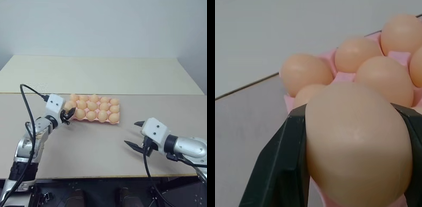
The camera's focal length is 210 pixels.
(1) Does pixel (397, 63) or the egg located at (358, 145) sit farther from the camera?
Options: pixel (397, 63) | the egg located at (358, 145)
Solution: pixel (397, 63)
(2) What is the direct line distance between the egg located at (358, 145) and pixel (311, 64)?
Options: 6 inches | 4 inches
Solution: 4 inches
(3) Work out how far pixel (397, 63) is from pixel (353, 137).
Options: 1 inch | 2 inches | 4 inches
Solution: 4 inches
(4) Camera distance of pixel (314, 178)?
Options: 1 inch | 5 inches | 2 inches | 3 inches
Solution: 3 inches
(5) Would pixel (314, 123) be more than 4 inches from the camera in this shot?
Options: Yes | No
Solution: No
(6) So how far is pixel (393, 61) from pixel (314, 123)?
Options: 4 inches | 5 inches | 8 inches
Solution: 4 inches
